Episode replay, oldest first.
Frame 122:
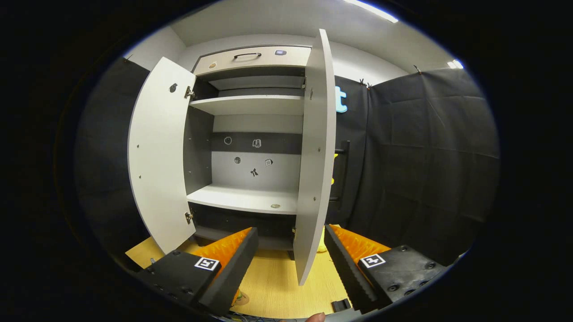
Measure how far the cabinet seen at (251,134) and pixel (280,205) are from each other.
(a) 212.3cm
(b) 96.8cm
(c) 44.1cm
(c) 44.1cm

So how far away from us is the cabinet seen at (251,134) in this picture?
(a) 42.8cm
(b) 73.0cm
(b) 73.0cm

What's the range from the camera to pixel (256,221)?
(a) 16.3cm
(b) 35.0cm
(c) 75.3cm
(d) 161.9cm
(c) 75.3cm

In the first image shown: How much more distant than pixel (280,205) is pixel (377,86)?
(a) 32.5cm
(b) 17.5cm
(a) 32.5cm

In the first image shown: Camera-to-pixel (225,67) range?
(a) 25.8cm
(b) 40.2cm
(b) 40.2cm

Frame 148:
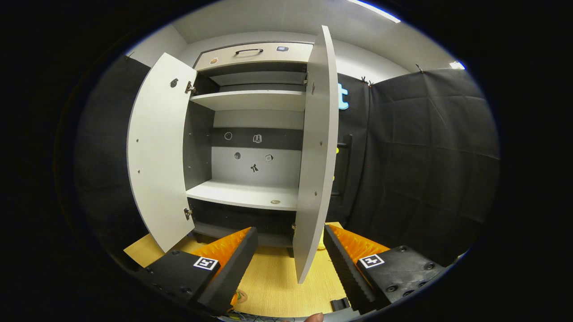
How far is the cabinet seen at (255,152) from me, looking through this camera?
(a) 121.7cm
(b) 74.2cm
(b) 74.2cm

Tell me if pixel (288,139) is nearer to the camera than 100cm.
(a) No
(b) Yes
(b) Yes

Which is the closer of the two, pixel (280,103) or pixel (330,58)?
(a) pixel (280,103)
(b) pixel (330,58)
(b) pixel (330,58)

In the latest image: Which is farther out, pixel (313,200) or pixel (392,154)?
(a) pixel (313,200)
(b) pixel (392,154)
(b) pixel (392,154)

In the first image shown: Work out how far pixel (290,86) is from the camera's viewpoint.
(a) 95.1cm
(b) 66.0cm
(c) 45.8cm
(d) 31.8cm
(b) 66.0cm

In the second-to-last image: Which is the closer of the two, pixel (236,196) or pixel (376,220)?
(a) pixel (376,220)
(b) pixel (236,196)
(b) pixel (236,196)

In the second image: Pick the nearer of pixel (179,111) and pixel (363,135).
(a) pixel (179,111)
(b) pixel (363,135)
(a) pixel (179,111)

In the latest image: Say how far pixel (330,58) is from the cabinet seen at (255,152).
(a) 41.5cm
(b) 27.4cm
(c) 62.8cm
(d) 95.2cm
(c) 62.8cm

